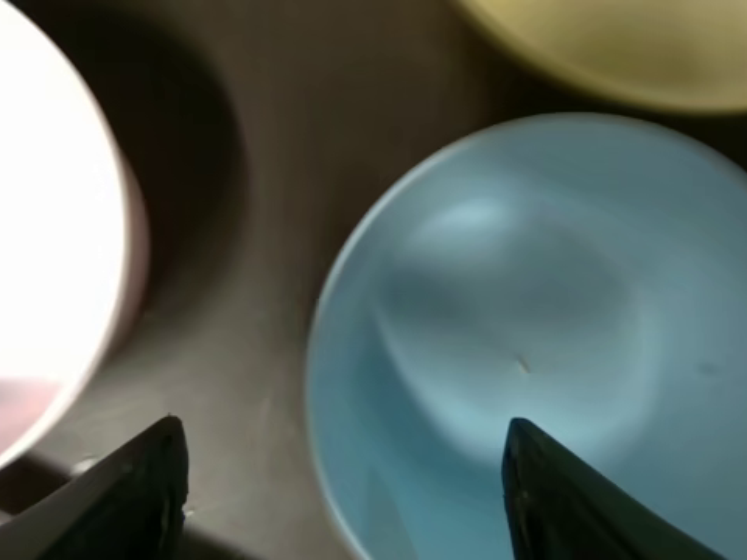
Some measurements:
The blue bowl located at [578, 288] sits 10 cm from the gripper's fingertips.
